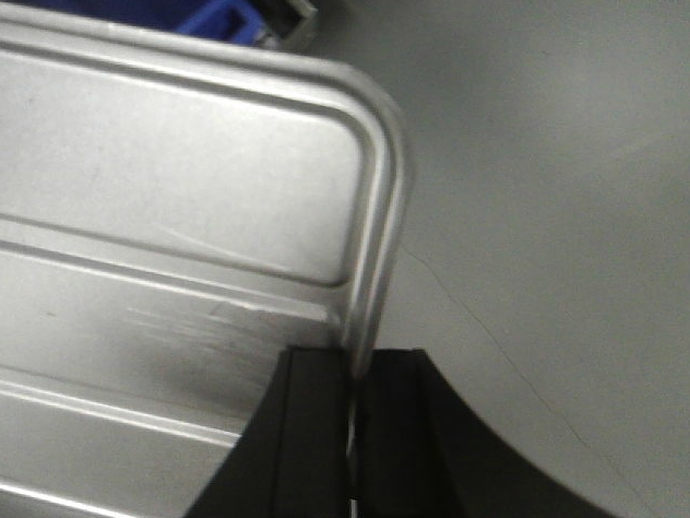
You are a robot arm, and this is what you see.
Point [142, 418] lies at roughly 12.5cm from the camera.
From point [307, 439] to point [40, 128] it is 8.4cm.
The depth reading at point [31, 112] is 11.1cm.
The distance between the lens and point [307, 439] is 8.2cm.
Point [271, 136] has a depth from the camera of 10.7cm.
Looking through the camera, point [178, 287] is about 10.7cm away.
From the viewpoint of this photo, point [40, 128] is 11.2cm away.
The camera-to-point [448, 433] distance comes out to 8.2cm.
